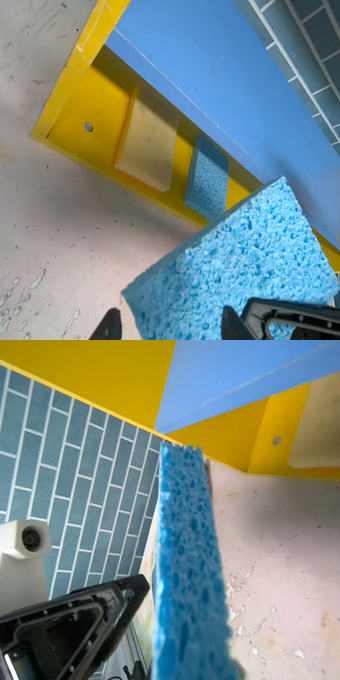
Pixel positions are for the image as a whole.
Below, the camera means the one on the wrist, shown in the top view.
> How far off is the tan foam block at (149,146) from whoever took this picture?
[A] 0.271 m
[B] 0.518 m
A
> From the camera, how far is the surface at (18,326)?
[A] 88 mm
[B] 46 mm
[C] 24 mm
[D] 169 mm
D
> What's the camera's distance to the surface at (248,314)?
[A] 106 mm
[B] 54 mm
A
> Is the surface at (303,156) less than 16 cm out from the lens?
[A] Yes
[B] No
B
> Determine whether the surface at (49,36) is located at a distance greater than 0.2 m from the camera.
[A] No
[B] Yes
B
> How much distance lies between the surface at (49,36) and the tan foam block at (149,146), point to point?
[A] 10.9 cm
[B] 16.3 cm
B
